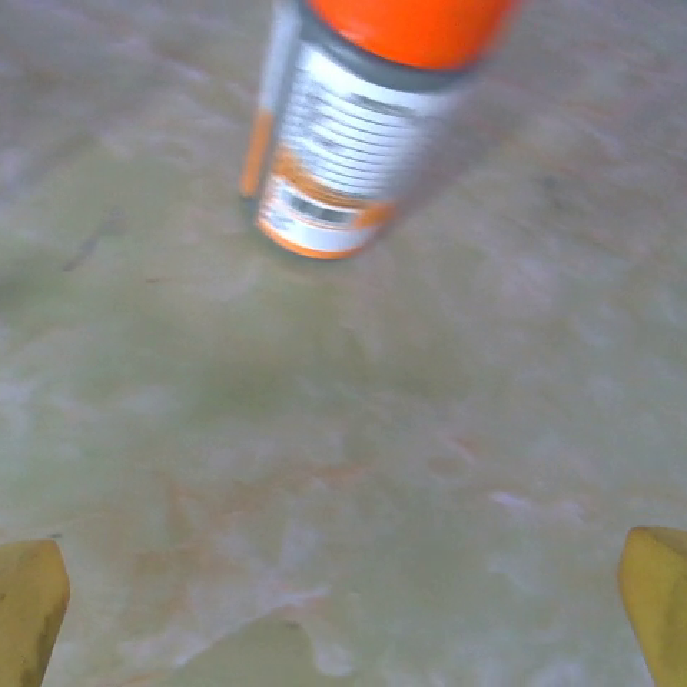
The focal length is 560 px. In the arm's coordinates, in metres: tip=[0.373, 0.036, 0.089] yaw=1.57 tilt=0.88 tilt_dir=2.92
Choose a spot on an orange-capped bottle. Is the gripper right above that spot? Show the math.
Orange-capped bottle: at (357, 129)
Spot straight below the gripper: (275, 577)
Gap right in the image ≈ 0.008 m
Gap up in the image ≈ 0.102 m
Image right, in the arm's axes = (cos(yaw), sin(yaw)) = (cos(1.57), sin(1.57)) = (0.001, 1.000)
Image up, in the arm's axes = (-sin(yaw), cos(yaw)) = (-1.000, 0.001)
Move = gap right × image right + gap up × image up = 0.008 × (0.001, 1.000) + 0.102 × (-1.000, 0.001) = (-0.102, 0.008) m
New position = tip + move = (0.373, 0.036) + (-0.102, 0.008) = (0.271, 0.044) m
Distance to move = √((-0.102)² + 0.008²) = 0.102 m
Lined up (within 0.02 m)? 0.102 ≥ 0.02, so no
